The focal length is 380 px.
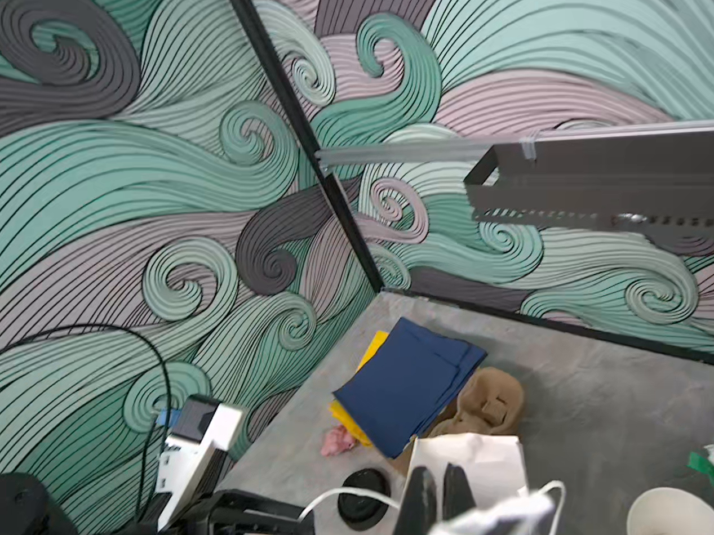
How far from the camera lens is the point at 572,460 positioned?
0.54 m

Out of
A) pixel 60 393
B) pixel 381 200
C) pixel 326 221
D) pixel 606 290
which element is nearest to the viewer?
pixel 606 290

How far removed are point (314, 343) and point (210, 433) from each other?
0.72 m

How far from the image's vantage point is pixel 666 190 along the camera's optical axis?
346 mm

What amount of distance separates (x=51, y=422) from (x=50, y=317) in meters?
0.16

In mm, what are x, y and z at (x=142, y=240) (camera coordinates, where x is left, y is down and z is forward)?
(362, -45, 763)

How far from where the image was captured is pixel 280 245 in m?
0.95

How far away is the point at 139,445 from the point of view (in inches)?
31.61

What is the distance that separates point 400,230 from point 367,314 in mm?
247

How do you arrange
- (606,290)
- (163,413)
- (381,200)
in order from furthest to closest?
(381,200) > (163,413) > (606,290)

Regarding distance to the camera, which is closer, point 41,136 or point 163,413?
point 41,136

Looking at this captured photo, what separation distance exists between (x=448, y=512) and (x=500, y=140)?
0.61 metres

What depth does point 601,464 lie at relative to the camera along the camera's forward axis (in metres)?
0.52

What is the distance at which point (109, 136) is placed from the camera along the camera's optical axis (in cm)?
71.5

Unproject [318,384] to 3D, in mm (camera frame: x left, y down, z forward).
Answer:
(80, 260, 934)

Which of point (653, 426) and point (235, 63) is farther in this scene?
point (235, 63)

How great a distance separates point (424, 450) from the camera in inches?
15.94

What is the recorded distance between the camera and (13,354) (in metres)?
0.68

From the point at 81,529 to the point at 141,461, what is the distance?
11.4 cm

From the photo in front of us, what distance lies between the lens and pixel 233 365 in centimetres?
90.5

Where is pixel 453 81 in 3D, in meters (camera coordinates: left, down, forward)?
(-0.164, -0.290, 0.613)

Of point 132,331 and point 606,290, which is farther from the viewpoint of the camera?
point 132,331

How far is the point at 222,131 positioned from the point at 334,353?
527mm
